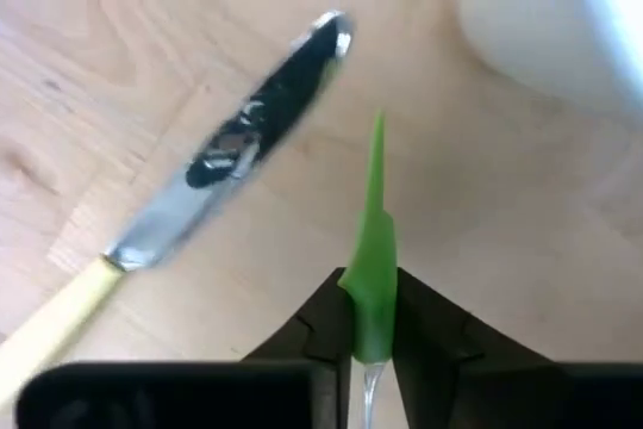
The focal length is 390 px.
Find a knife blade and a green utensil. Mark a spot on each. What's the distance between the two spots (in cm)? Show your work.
Knife blade: at (248, 137), depth ≈ 11.9 cm
Green utensil: at (369, 278), depth ≈ 8.7 cm
Offset in the image plane ≈ 5.1 cm
Depth offset = 11.9 - 8.7 = 3.2 cm
Total distance = √(offset in the image plane² + depth offset²) = √(5.1² + 3.2²) = 6.0 cm
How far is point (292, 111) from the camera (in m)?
0.116
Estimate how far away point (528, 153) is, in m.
0.114
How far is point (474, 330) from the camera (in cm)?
6.8
